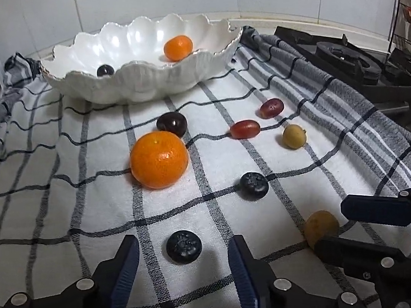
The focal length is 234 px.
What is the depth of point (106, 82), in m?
0.204
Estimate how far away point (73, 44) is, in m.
0.318
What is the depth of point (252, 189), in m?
0.165
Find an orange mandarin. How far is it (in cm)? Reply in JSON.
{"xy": [159, 160], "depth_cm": 16.5}
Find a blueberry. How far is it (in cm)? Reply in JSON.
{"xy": [184, 245], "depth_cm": 14.2}
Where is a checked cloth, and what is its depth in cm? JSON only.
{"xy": [34, 211], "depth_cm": 17.7}
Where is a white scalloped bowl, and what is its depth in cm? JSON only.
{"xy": [144, 82], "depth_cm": 21.1}
